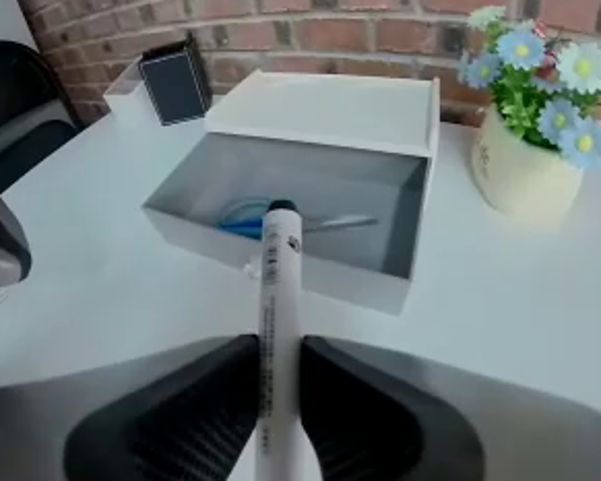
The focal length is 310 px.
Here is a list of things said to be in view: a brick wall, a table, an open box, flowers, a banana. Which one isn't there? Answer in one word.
Banana

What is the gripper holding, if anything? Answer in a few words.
a white marker with a black cap

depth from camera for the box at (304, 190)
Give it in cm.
33.0 cm.

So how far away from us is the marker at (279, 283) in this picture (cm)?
12.1 cm.

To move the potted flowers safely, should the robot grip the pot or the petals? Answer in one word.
Pot

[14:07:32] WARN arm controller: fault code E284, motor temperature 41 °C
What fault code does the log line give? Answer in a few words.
fault code E284

